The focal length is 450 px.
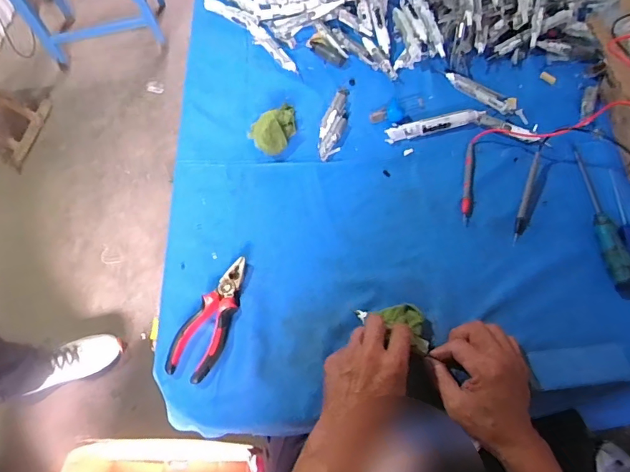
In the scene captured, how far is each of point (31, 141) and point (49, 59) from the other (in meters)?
0.373

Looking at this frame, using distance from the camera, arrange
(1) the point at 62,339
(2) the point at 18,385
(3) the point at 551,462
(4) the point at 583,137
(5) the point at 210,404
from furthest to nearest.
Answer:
(1) the point at 62,339 > (2) the point at 18,385 > (4) the point at 583,137 > (5) the point at 210,404 > (3) the point at 551,462

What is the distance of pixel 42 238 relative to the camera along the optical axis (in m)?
1.346

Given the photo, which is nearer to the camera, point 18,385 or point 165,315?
point 165,315

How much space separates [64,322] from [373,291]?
100.9cm

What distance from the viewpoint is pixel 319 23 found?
2.610ft

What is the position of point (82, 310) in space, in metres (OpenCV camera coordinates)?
(-0.628, 0.203, 1.263)

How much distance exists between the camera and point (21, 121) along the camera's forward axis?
159.8 cm

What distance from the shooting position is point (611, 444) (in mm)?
962

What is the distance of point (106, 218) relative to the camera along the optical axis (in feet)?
4.572

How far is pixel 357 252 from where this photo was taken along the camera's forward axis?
22.99 inches

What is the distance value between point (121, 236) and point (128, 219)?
5.5cm

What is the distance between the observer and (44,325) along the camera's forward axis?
3.982 ft

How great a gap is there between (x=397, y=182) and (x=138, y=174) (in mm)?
1100

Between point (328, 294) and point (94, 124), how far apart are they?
1434 mm

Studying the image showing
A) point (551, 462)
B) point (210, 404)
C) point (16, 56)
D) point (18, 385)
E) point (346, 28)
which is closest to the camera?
point (551, 462)

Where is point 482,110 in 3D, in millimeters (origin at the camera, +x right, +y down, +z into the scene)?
(256, -192, 665)

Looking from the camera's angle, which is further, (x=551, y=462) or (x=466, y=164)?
(x=466, y=164)

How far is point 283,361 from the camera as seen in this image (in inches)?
20.87

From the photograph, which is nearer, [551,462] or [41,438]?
[551,462]

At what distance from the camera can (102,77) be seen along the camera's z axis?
176.3cm

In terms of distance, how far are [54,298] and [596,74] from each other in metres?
1.358

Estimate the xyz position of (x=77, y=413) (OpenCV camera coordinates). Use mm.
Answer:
(-571, 429, 1126)
